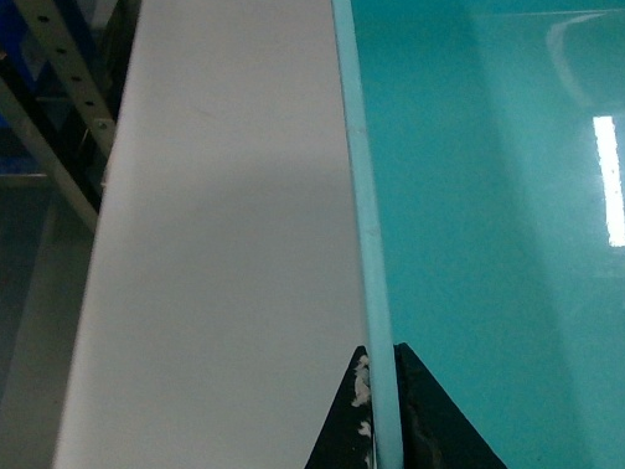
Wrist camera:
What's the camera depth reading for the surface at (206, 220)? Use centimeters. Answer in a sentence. The surface at (206, 220) lies at roughly 29.0 centimetres from the camera.
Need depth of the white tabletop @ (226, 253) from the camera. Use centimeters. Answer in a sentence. The white tabletop @ (226, 253) is at a depth of 27.6 centimetres.
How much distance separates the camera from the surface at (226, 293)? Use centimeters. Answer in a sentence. The range from the camera to the surface at (226, 293) is 26.5 centimetres.
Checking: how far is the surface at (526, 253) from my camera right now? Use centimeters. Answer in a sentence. The surface at (526, 253) has a depth from the camera of 18.1 centimetres.
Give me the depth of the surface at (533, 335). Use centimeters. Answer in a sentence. From the lens, the surface at (533, 335) is about 17.0 centimetres away.
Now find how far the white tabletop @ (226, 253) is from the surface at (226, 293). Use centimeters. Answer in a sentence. As the crow flies, the surface at (226, 293) to the white tabletop @ (226, 253) is 2.3 centimetres.
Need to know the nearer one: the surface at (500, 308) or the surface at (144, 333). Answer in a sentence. Between the surface at (500, 308) and the surface at (144, 333), the one more in the foreground is the surface at (500, 308).
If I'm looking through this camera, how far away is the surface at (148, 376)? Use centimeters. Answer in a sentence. By my estimate, the surface at (148, 376) is 24.3 centimetres from the camera.
